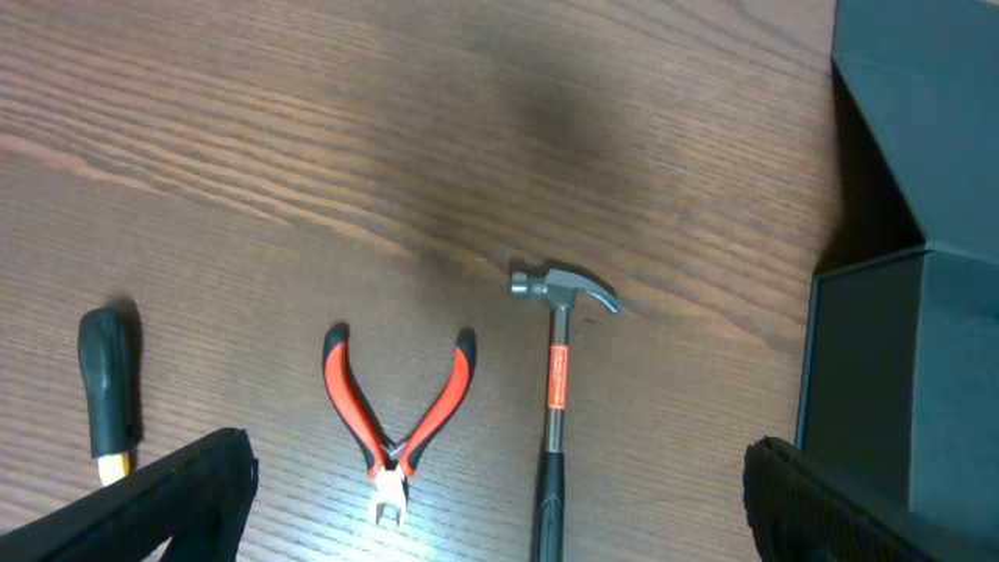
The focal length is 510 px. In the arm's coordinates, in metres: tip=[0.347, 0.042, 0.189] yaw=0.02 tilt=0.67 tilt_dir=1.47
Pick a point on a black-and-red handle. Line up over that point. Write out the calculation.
Black-and-red handle: at (445, 406)
Going straight down, the gripper lands at: (464, 413)
Offset right in the picture ≈ -0.011 m
Offset up in the picture ≈ 0.004 m
Picture right, in the arm's axes = (cos(yaw), sin(yaw)) = (cos(0.02), sin(0.02)) = (1.000, 0.020)
Picture up, in the arm's axes = (-sin(yaw), cos(yaw)) = (-0.020, 1.000)
Move = offset right × picture right + offset up × picture up = -0.011 × (1.000, 0.020) + 0.004 × (-0.020, 1.000) = (-0.011, 0.004) m
Goal = tip + move = (0.347, 0.042) + (-0.011, 0.004) = (0.336, 0.046) m
Length of the move = √((-0.011)² + 0.004²) = 0.012 m
Already lined up (within 0.02 m)? 0.012 < 0.02, so yes
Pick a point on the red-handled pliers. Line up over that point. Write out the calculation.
Red-handled pliers: at (391, 458)
Going straight down, the gripper lands at: (464, 413)
Offset right in the picture ≈ -0.039 m
Offset up in the picture ≈ -0.024 m
Picture right, in the arm's axes = (cos(yaw), sin(yaw)) = (cos(0.02), sin(0.02)) = (1.000, 0.020)
Picture up, in the arm's axes = (-sin(yaw), cos(yaw)) = (-0.020, 1.000)
Move = offset right × picture right + offset up × picture up = -0.039 × (1.000, 0.020) + (-0.024) × (-0.020, 1.000) = (-0.039, -0.025) m
Goal = tip + move = (0.347, 0.042) + (-0.039, -0.025) = (0.308, 0.017) m
Length of the move = √((-0.039)² + (-0.025)²) = 0.046 m
Already lined up (within 0.02 m)? 0.046 ≥ 0.02, so no
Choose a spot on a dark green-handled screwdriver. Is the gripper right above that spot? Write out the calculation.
Dark green-handled screwdriver: at (110, 353)
Going straight down, the gripper lands at: (464, 413)
Offset right in the picture ≈ -0.186 m
Offset up in the picture ≈ 0.029 m
Picture right, in the arm's axes = (cos(yaw), sin(yaw)) = (cos(0.02), sin(0.02)) = (1.000, 0.020)
Picture up, in the arm's axes = (-sin(yaw), cos(yaw)) = (-0.020, 1.000)
Move = offset right × picture right + offset up × picture up = -0.186 × (1.000, 0.020) + 0.029 × (-0.020, 1.000) = (-0.187, 0.025) m
Goal = tip + move = (0.347, 0.042) + (-0.187, 0.025) = (0.160, 0.067) m
Length of the move = √((-0.187)² + 0.025²) = 0.189 m
Lined up (within 0.02 m)? 0.189 ≥ 0.02, so no
